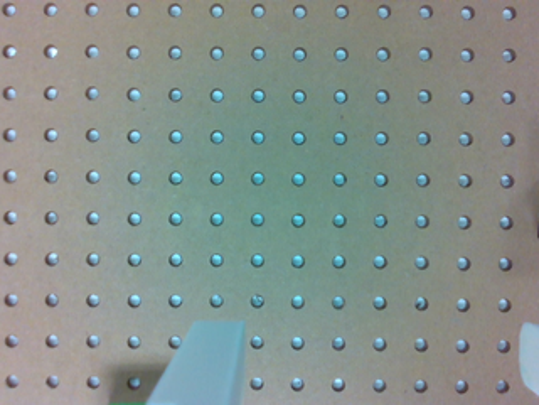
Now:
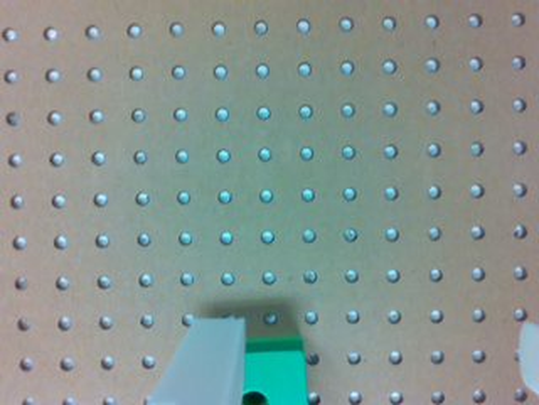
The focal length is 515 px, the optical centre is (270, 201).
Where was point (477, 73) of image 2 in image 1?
[382, 148]
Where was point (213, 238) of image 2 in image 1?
[120, 300]
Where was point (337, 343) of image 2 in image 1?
out of view
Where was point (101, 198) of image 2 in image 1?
[12, 256]
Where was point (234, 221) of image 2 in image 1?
[143, 284]
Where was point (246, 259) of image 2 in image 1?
[153, 321]
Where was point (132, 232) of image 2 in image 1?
[40, 291]
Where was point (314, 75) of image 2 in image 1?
[225, 144]
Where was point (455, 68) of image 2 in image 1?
[361, 143]
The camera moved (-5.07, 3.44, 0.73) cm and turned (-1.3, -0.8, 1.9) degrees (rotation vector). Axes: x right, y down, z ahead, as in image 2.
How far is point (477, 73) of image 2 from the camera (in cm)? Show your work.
Same point in image 1: (382, 148)
Lens distortion: small
With the camera's turn undone = (382, 148) rotated by (1.3, 0.8, -1.9) degrees = (388, 132)
Parallax in x = 388 - 477 = -89 px
Pixels from centre = 388 - 270 = 118 px
Depth = (focal length · move right - pixels from centre · move ahead) / parallax = (515 · (-5.07) - 118 · 0.73) / (-89) = (-2611.05 - 86.14) / (-89) = -2697.19 / (-89) = 30.3 cm
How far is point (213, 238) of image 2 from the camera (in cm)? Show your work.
Same point in image 1: (120, 300)
Lens distortion: small
With the camera's turn undone = (120, 300) rotated by (1.3, 0.8, -1.9) degrees = (132, 292)
Parallax in x = 132 - 213 = -81 px
Pixels from centre = 132 - 270 = -138 px
Depth = (focal length · move right - pixels from centre · move ahead) / parallax = (515 · (-5.07) - (-138) · 0.73) / (-81) = (-2611.05 - (-100.74)) / (-81) = -2510.31 / (-81) = 31.0 cm
